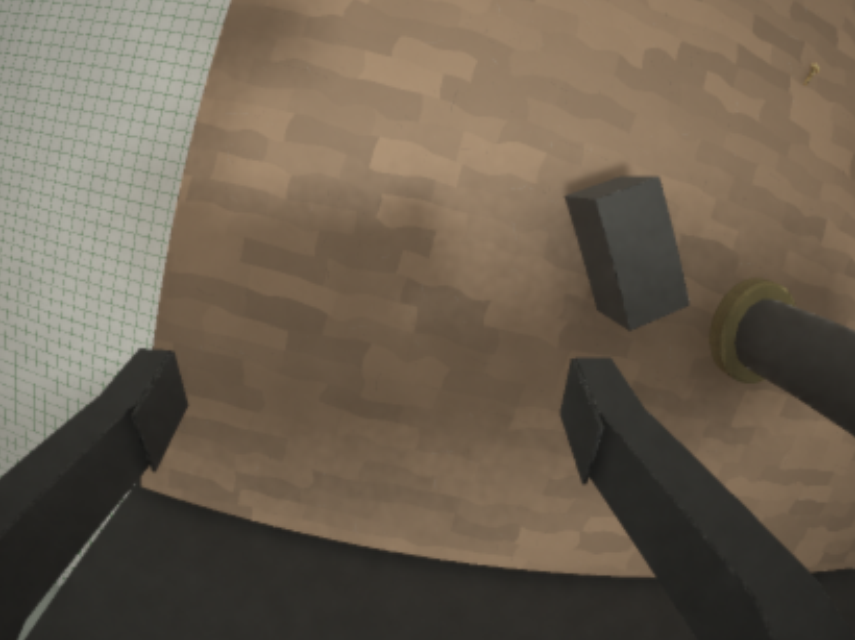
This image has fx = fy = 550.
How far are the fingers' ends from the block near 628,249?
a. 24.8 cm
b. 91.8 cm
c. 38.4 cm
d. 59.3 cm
a
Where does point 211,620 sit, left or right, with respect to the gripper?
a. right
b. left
b
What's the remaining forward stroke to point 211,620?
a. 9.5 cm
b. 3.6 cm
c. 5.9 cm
c
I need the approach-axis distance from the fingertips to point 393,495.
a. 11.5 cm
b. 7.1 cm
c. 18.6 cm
c
